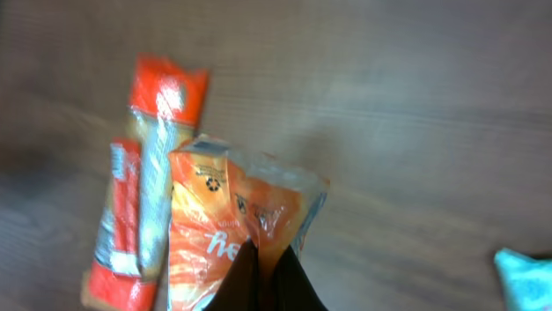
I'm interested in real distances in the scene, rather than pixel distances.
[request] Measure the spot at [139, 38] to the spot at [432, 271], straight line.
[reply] They're about 41.6 cm apart.
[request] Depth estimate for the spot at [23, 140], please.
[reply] The depth is 37.9 cm.
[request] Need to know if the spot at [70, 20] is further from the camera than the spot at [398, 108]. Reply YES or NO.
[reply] YES.
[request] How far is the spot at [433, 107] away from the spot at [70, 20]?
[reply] It comes to 44.5 cm.
